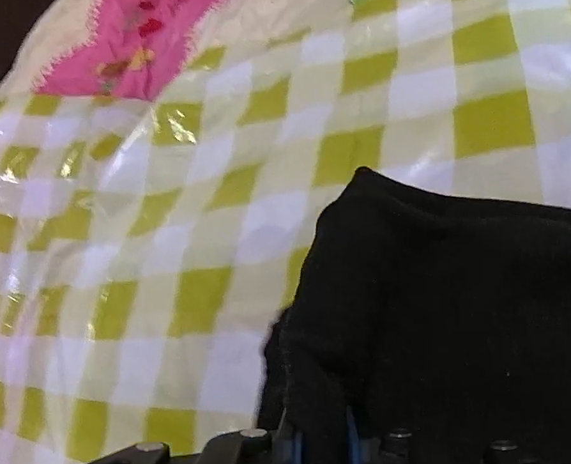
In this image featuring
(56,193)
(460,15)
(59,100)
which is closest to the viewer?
(460,15)

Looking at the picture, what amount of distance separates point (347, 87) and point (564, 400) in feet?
1.132

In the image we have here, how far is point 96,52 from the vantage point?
76.0 centimetres

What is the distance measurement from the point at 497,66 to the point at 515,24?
0.197 ft

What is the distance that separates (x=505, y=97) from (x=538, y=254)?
183 millimetres

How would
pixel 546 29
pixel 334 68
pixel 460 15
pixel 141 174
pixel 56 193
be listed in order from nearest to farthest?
pixel 546 29, pixel 460 15, pixel 334 68, pixel 141 174, pixel 56 193

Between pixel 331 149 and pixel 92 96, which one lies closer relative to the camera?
pixel 331 149

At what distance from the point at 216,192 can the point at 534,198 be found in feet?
0.909

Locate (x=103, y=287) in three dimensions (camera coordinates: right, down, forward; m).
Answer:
(-0.182, 0.051, 0.446)

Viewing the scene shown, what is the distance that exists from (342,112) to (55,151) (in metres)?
0.454

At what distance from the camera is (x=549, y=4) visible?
13.32 inches

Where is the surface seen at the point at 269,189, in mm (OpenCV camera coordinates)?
(-13, -35, 389)

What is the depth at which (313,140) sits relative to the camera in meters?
0.398

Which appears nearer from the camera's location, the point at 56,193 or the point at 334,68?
the point at 334,68

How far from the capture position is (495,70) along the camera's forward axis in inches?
12.93

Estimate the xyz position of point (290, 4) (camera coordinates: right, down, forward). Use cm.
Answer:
(0.2, -34.0, 64.7)

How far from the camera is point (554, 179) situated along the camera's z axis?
247 mm

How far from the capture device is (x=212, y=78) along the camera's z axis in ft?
1.781

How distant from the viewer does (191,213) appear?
0.434 meters

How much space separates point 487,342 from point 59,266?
47.1cm

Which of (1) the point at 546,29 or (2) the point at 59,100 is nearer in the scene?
(1) the point at 546,29

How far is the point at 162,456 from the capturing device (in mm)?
79

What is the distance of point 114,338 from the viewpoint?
1.317ft
